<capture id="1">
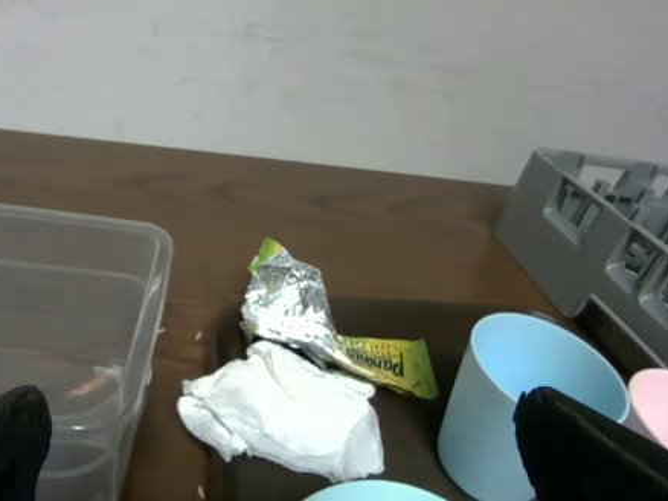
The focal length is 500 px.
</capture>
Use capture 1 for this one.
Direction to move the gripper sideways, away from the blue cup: left.
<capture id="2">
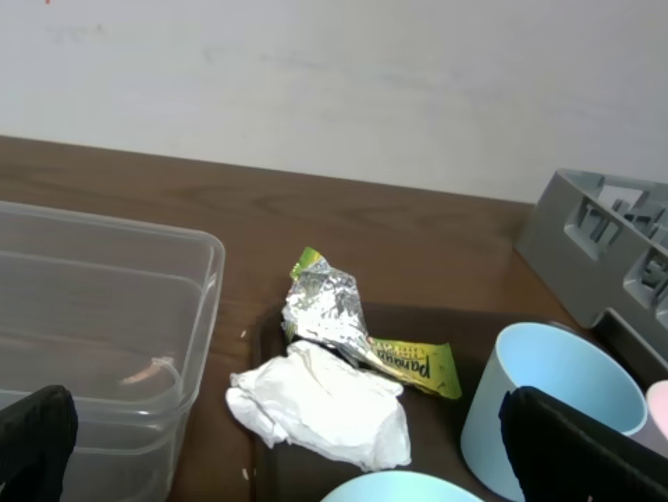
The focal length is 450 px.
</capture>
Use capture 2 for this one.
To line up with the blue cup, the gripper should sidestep right.
